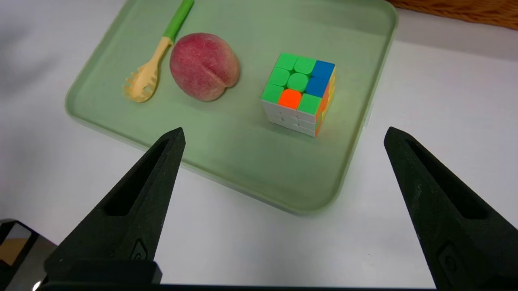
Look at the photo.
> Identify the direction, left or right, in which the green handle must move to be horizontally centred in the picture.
Right
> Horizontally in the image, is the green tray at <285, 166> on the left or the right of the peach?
Right
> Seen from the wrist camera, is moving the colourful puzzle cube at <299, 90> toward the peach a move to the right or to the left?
Left
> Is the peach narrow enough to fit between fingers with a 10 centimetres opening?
Yes
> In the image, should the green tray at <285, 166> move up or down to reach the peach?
Up
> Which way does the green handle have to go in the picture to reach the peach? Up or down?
Down
